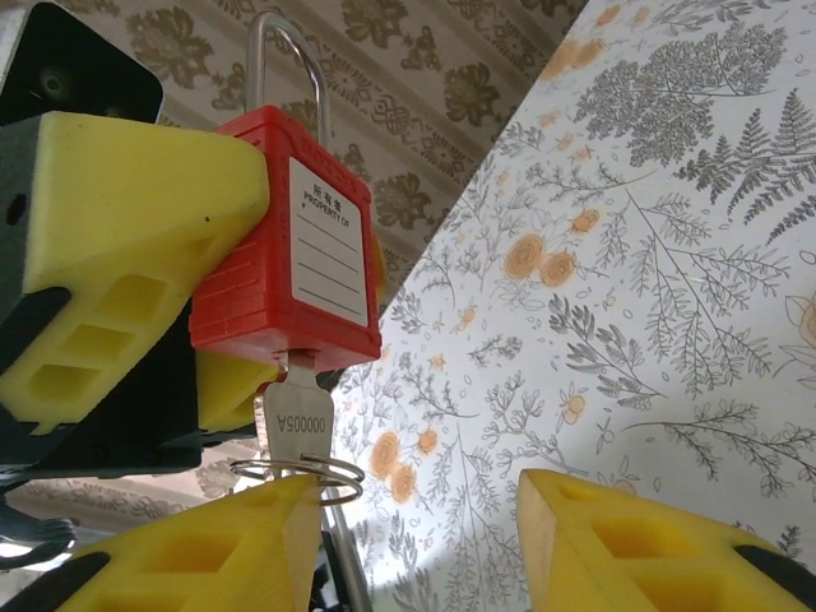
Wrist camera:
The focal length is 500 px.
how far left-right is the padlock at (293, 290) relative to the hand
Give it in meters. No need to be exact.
Estimate: 0.02 meters left.
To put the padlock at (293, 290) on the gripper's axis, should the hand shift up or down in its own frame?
The gripper should go up.
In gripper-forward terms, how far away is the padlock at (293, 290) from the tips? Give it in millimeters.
12 millimeters forward.
